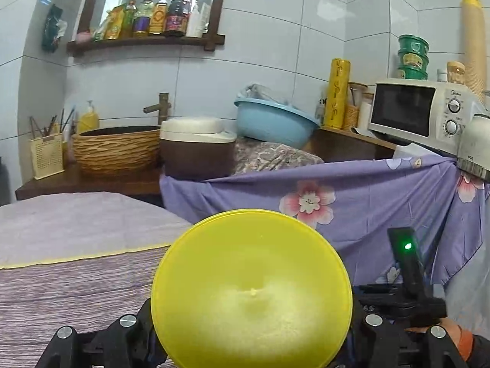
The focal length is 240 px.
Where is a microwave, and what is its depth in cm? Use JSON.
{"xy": [416, 110], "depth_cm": 62.8}
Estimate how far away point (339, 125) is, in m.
1.020
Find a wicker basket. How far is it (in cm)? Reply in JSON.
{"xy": [117, 148], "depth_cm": 61.4}
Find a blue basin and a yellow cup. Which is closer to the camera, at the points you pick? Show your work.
Blue basin: pixel (274, 125), depth ≈ 78.2 cm
Yellow cup: pixel (251, 313), depth ≈ 7.8 cm
Depths: 7.8 < 78.2
Closer: yellow cup
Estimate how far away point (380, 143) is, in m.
0.721
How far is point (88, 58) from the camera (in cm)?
73.3
